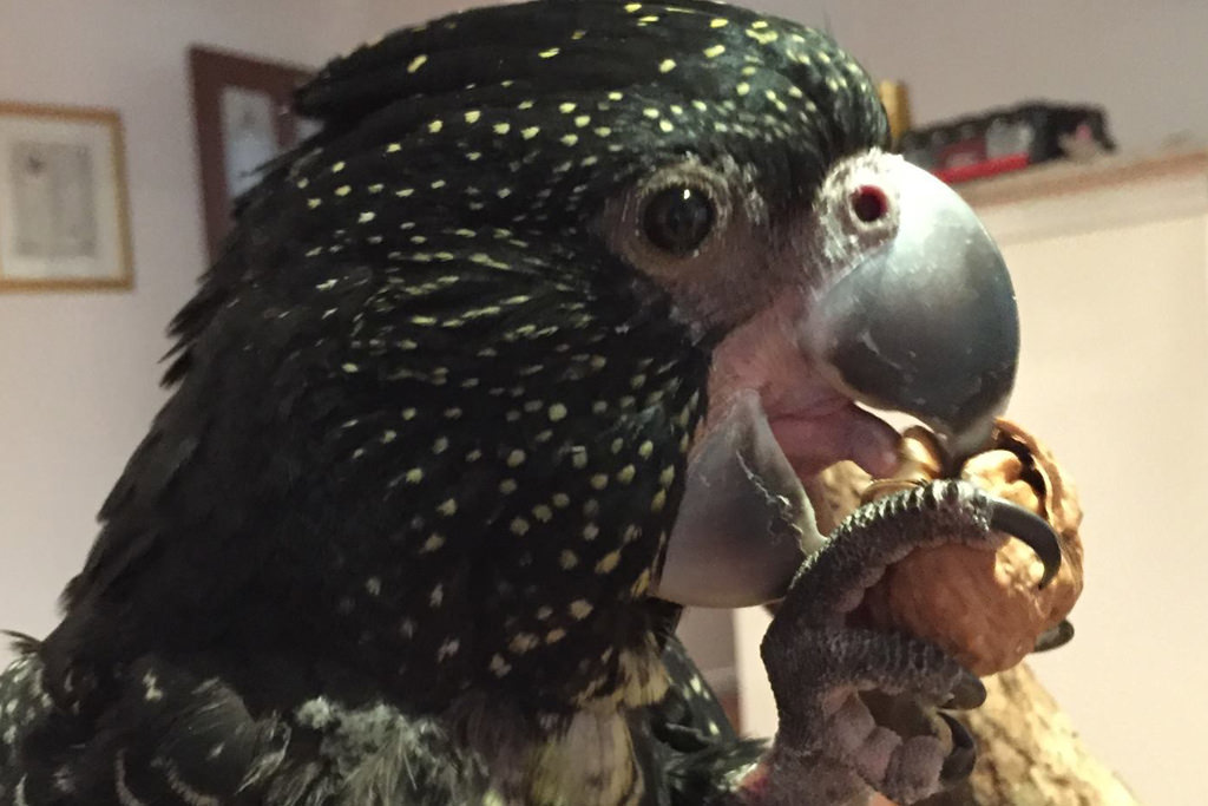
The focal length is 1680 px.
Q1. Would you mind estimating how wide the walnut is? Tell me briefly.
A1. Close to 0.036 m.

